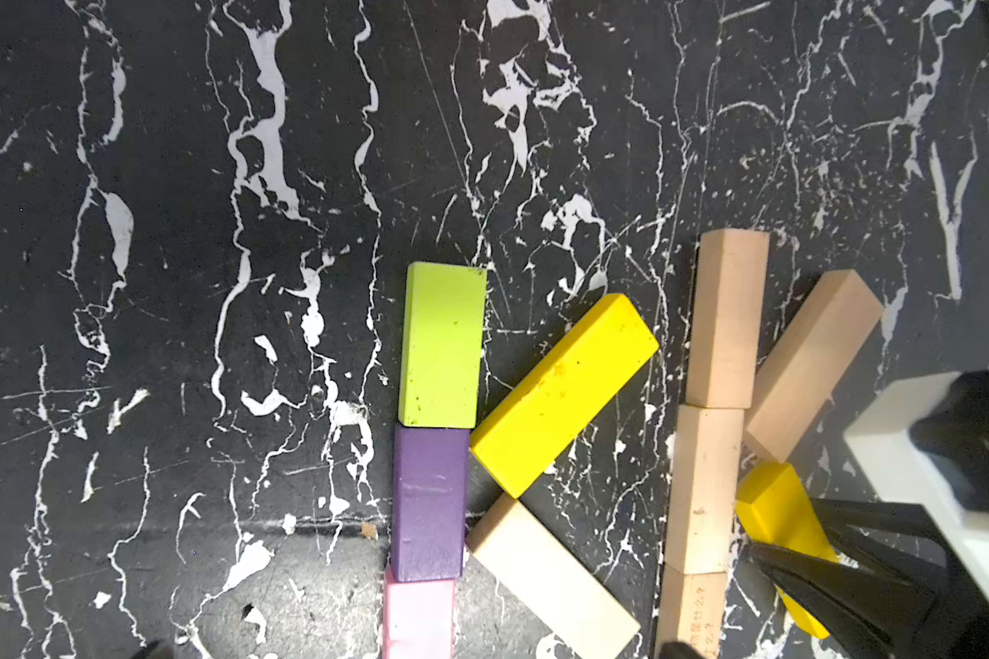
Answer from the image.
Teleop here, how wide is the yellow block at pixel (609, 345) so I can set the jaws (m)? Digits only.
0.033
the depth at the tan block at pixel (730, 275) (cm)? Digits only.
21.9
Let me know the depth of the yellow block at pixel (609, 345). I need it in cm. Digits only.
20.9
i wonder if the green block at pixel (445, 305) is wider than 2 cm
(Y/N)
Y.
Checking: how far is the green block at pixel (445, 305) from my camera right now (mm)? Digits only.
191
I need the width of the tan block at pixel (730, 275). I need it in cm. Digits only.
3.0
